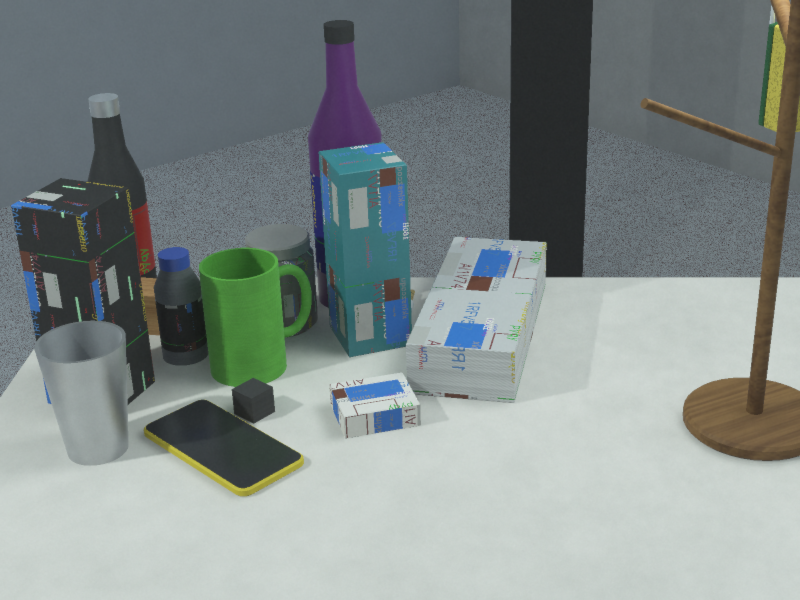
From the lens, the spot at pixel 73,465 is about 42.2 inches away.
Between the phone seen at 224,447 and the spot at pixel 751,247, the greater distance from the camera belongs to the spot at pixel 751,247.
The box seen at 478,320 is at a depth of 46.2 inches.
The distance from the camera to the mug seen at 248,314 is 45.2 inches.
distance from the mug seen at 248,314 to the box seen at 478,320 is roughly 8.6 inches
